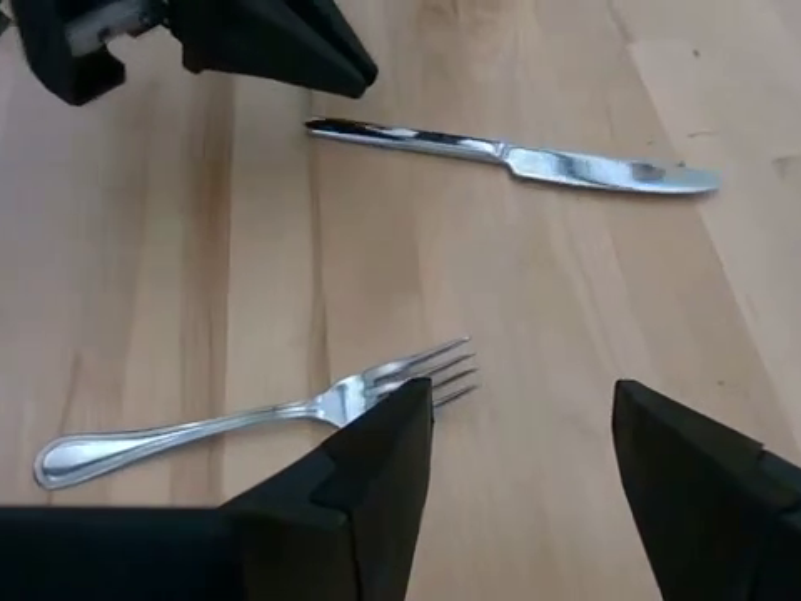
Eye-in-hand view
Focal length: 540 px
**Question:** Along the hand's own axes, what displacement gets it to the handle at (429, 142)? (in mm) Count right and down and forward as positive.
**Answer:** -36, -34, 210

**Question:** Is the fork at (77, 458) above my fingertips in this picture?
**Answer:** No

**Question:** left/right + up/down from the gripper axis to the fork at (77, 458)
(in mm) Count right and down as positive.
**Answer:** -181, 87

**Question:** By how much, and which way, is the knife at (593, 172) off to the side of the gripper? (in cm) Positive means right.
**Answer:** 5.1

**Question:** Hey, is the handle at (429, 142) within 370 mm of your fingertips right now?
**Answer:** Yes

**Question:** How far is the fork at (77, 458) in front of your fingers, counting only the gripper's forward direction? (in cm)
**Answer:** 9.4

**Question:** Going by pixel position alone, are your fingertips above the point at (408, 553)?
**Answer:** Yes

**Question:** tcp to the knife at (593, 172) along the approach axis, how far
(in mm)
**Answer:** 190

